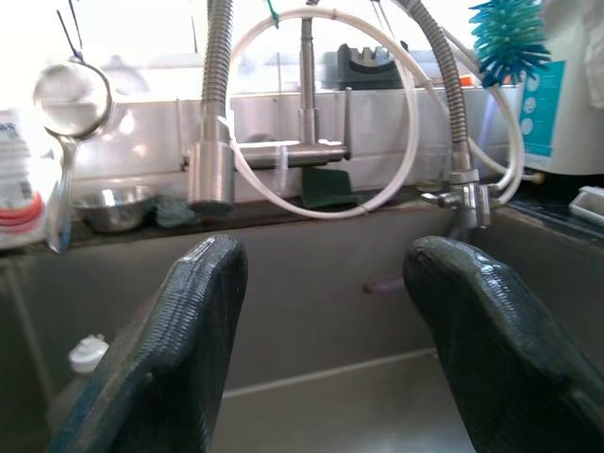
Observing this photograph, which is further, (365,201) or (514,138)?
(365,201)

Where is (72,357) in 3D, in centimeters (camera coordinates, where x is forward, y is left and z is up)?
(30.9, 18.8, -10.9)

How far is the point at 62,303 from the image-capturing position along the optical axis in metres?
0.386

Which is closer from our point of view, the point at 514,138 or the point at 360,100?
the point at 514,138

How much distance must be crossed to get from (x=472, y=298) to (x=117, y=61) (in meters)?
0.504

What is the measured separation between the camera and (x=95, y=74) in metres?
0.378

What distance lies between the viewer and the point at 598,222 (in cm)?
34.4

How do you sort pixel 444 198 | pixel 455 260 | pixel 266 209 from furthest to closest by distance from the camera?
pixel 266 209, pixel 444 198, pixel 455 260

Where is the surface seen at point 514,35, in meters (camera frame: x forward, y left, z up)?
(0.323, -0.182, 0.161)

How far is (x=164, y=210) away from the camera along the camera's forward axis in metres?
0.402

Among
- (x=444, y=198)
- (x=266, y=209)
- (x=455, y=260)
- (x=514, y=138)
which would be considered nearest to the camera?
(x=455, y=260)

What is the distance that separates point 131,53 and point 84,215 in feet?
0.691

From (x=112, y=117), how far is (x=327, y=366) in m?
0.388

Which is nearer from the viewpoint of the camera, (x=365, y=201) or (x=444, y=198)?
(x=444, y=198)

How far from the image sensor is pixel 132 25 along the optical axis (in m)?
0.442

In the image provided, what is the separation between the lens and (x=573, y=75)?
38.5 cm

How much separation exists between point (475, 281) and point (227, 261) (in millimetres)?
50

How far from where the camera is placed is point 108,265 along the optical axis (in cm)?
38.5

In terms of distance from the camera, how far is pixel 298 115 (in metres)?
0.417

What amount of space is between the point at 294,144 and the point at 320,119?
5.2 cm

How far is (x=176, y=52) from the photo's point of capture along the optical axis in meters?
0.468

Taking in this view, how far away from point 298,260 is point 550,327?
38.0 cm

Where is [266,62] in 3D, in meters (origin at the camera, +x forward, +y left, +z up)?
(0.440, 0.042, 0.187)
